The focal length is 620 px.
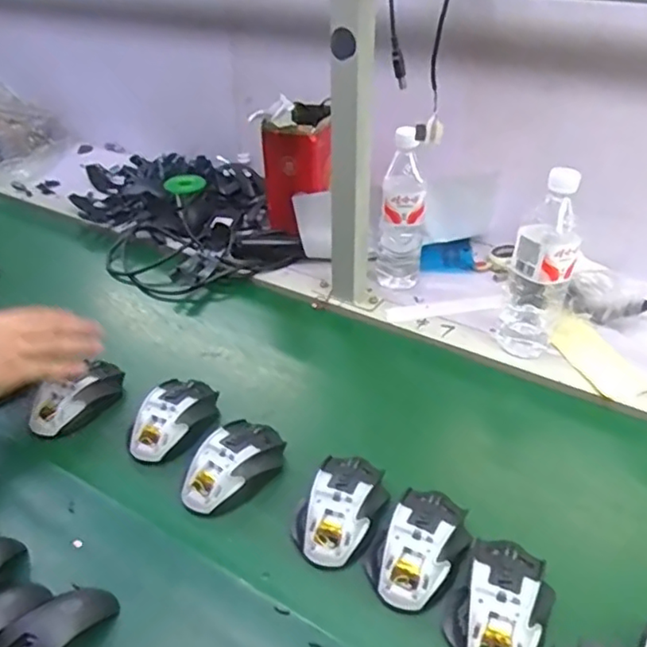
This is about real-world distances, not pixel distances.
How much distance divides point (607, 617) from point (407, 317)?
0.440 meters

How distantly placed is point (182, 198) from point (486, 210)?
1.642 feet

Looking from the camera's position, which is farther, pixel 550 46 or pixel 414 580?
pixel 550 46

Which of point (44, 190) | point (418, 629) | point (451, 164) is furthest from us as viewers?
point (44, 190)

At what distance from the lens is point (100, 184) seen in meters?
1.218

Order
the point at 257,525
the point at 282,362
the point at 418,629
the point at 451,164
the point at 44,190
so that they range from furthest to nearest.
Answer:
the point at 44,190 > the point at 451,164 > the point at 282,362 > the point at 257,525 > the point at 418,629

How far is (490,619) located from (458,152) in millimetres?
634

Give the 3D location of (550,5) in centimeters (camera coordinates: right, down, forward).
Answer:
(28.1, -39.4, 76.6)

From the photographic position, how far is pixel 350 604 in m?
0.514

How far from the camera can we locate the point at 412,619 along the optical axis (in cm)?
50.5

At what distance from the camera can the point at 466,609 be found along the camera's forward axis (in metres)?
0.488

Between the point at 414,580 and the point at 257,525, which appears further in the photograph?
the point at 257,525

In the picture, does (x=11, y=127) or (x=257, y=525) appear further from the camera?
(x=11, y=127)

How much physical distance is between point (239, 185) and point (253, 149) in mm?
98

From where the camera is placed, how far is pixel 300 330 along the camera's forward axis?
86.9cm

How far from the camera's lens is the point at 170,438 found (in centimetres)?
65.2

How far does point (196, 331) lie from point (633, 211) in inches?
24.97

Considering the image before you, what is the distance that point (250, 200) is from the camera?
1.096 meters

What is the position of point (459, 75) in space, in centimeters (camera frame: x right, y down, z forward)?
(17.9, -32.8, 81.8)

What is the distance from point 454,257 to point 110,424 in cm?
56.8

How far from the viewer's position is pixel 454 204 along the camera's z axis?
953 millimetres

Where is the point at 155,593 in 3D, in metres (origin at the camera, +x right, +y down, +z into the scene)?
(-0.142, 0.229, 0.524)

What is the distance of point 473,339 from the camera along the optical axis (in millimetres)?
810
